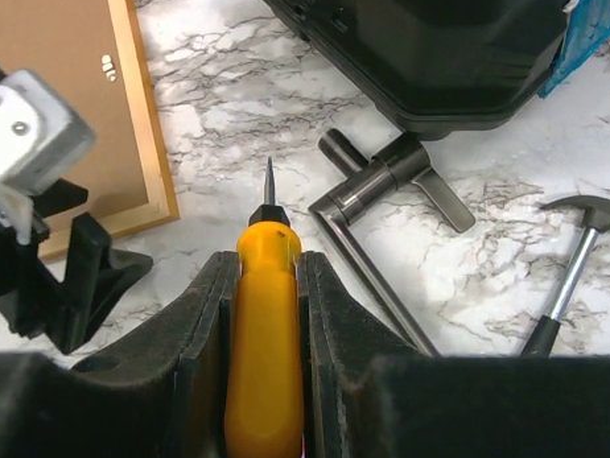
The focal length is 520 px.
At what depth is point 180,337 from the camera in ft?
0.285

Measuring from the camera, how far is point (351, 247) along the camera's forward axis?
33.7 centimetres

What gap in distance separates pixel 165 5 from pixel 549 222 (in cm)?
34.1

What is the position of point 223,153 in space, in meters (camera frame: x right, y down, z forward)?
(-0.063, -0.058, 0.396)

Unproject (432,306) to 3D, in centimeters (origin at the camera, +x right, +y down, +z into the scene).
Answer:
(8.7, 5.3, 36.2)

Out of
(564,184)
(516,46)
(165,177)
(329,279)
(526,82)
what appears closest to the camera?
(329,279)

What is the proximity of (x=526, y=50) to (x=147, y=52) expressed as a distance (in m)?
0.307

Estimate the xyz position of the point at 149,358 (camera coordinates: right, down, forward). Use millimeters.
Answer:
(-23, 19, 77)

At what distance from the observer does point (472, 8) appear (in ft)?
0.608

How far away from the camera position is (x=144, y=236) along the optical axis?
39.9cm

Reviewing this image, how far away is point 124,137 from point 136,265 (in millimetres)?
115

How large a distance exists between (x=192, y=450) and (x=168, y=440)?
0.051 feet

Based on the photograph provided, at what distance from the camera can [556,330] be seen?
0.337 metres

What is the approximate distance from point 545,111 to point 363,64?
0.549 ft

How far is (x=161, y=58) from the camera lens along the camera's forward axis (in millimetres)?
412

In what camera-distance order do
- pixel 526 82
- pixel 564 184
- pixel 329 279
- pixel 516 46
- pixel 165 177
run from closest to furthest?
pixel 329 279 → pixel 516 46 → pixel 526 82 → pixel 564 184 → pixel 165 177

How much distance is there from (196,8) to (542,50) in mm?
290

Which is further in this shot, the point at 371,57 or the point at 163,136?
the point at 163,136

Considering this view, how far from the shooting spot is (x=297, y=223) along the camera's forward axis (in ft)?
1.251

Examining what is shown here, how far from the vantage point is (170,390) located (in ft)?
0.227

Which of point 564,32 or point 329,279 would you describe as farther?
point 564,32

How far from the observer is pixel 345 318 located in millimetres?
95

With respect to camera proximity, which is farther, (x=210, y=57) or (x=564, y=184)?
(x=210, y=57)
